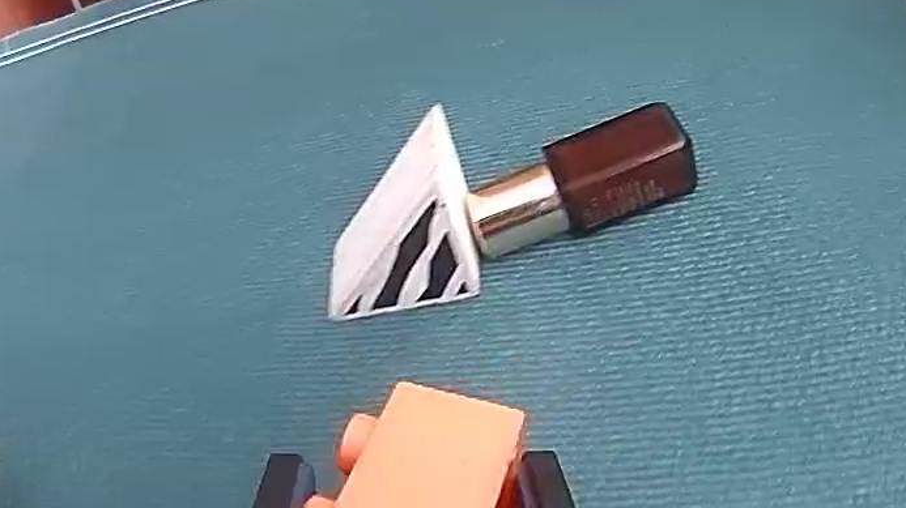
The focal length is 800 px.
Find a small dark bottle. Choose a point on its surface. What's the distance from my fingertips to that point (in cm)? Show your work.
Where the fingertips would meet: at (419, 490), depth ≈ 12.9 cm
Small dark bottle: at (624, 163), depth ≈ 19.3 cm
Forward = object depth − fingertip depth = 19.3 − 12.9 = 6.4 cm
Right of the fingertips ≈ 5.1 cm
Down from the fingertips ≈ -6.3 cm
Distance = √(forward² + right² + down²) = √(6.4² + 5.1² + (-6.3)²) = 10.3 cm
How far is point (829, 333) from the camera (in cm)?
16.3
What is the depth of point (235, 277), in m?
0.22
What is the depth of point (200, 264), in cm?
23.2
